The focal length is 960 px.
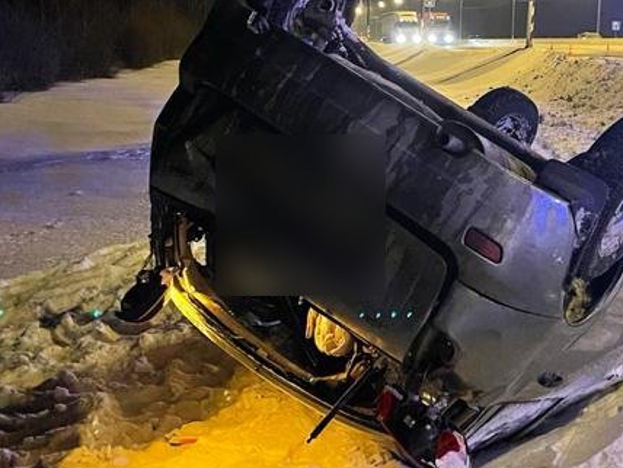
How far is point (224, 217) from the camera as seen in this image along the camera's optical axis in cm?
327

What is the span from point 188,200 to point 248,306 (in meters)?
0.53

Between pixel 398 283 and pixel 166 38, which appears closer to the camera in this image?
pixel 398 283

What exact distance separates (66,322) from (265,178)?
2.49 meters

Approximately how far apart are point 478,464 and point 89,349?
222 cm

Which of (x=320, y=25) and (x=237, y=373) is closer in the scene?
(x=320, y=25)

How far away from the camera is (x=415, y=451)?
3033 millimetres

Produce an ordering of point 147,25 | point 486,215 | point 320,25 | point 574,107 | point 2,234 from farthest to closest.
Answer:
point 147,25, point 574,107, point 2,234, point 320,25, point 486,215

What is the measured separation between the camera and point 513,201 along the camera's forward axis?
2844mm

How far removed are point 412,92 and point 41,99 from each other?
674 inches

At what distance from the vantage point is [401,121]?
291 cm

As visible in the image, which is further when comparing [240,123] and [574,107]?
[574,107]

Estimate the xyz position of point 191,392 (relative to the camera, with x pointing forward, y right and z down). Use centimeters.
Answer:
(454, -54, 72)

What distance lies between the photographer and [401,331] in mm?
2959

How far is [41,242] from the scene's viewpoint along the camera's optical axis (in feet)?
22.7

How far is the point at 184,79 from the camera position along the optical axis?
10.8 feet

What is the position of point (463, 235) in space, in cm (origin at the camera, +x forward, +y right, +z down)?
(284, 45, 0)

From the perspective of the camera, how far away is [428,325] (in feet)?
9.59

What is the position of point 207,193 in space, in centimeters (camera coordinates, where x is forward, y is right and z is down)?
(329, -34, -14)

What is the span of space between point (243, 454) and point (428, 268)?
137 centimetres

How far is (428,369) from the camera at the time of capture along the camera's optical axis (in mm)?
2977

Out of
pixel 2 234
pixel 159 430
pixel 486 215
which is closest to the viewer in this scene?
pixel 486 215

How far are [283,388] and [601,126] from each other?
13868 millimetres
